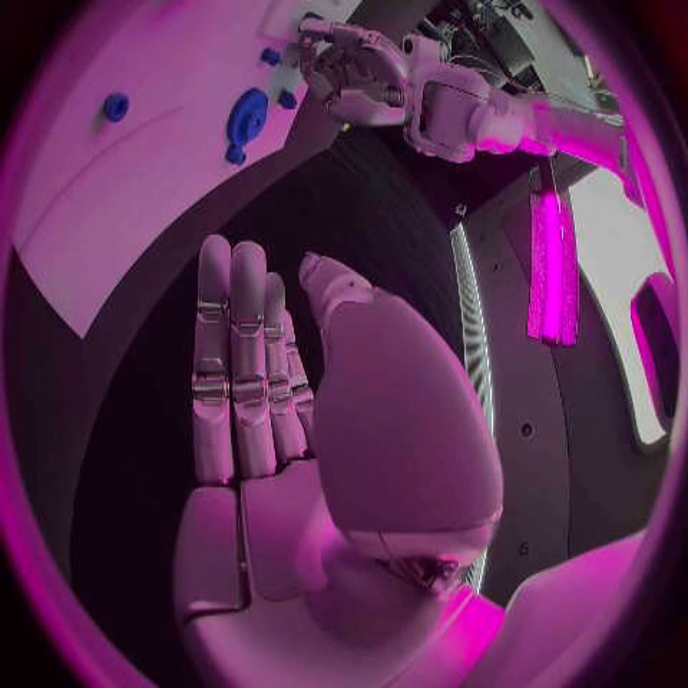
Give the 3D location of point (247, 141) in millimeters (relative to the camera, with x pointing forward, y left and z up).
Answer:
(173, 113, 201)

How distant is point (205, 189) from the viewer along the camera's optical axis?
0.181m

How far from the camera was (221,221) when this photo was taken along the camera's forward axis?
0.283 metres

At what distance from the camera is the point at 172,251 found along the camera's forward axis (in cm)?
19.1

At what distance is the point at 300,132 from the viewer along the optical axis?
0.323 metres

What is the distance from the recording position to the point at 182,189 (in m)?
0.142

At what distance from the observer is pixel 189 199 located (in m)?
0.164

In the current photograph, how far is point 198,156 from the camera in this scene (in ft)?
0.438

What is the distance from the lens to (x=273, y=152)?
287mm

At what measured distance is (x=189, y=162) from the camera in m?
0.127
